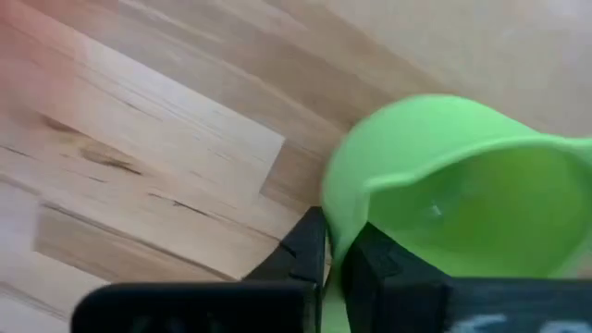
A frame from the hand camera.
What's the depth of the green cup at pixel 454,189 in this frame? 135 mm from the camera.
I'd like the distance from the camera to the surface at 531,269. Maybe 115 mm.
What distance separates the surface at 525,15 from the camera? I'd say 108 mm.
Depth estimate for the surface at 213,85, please. Roughly 129 mm.
Depth order question: does the surface at 478,90 come after the surface at 176,258 going away from the camera? No.
How much distance separates the camera from the surface at 177,201? 154 mm from the camera.
How far back from the lens is the surface at 541,186? Its depth is about 112 mm.
